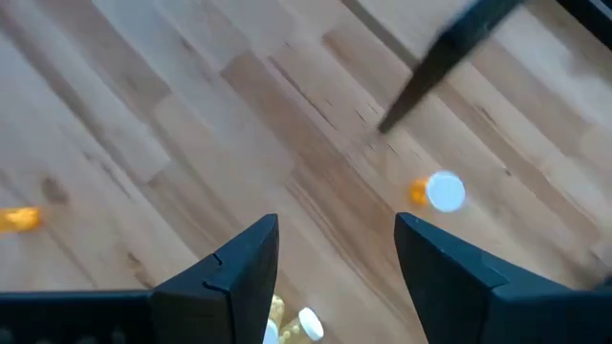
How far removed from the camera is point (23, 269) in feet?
0.97

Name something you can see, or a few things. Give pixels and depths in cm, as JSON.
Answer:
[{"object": "black shelf leg", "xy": [459, 57], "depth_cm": 11.9}, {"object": "orange bottle", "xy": [439, 191], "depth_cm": 21.9}]

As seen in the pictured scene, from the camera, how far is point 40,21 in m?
0.31

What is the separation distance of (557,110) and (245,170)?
29.0cm

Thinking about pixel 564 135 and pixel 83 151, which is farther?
pixel 83 151

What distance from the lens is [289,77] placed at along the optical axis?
0.959 ft

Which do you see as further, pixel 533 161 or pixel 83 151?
pixel 83 151

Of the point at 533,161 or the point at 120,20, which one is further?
the point at 120,20

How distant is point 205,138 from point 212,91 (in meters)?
0.05

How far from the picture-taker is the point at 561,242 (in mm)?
272

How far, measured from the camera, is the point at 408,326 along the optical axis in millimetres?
275

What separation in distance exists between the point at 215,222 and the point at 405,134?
194 mm

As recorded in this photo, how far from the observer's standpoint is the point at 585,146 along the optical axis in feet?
0.90

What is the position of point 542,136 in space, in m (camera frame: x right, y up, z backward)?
(0.209, 0.033, -0.278)

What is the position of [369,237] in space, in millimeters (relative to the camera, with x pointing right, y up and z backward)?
(52, -59, -280)

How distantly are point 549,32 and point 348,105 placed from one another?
196mm

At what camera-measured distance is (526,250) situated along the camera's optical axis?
273mm

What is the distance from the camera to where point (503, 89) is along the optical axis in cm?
28.2
